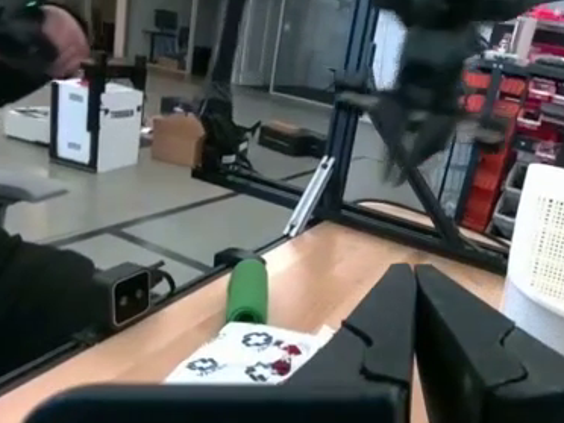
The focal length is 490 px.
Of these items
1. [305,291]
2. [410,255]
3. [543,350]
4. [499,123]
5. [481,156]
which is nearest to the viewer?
[543,350]

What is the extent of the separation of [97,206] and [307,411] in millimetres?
3075

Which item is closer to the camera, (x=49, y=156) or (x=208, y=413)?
(x=208, y=413)

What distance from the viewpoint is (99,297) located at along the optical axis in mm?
453

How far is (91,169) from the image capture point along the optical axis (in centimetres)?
343.2

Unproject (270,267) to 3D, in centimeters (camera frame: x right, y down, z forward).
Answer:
(-1.2, 7.1, 63.0)

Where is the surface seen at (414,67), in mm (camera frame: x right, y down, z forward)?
(127, -138, 453)

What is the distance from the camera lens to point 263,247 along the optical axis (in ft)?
2.241

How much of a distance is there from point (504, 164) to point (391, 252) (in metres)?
1.920

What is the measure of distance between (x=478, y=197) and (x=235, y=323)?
7.713 ft

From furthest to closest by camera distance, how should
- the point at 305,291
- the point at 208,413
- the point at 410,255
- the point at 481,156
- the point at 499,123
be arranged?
the point at 481,156
the point at 410,255
the point at 305,291
the point at 499,123
the point at 208,413

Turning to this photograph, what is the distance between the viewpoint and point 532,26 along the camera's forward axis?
98.76 inches

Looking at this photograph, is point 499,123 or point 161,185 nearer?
point 499,123

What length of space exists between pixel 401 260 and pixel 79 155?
3135 millimetres

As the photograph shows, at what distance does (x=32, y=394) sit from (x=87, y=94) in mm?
3202

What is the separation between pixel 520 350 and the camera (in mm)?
62

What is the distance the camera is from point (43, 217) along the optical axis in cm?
271.9

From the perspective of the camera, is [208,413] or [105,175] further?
[105,175]

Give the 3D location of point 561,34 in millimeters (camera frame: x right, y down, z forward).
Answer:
(1635, -1044, 2627)

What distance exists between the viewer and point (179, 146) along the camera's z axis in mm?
3874

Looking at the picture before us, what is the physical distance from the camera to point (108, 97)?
11.031 ft

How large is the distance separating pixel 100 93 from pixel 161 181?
0.670m

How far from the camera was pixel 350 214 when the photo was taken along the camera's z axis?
820 mm
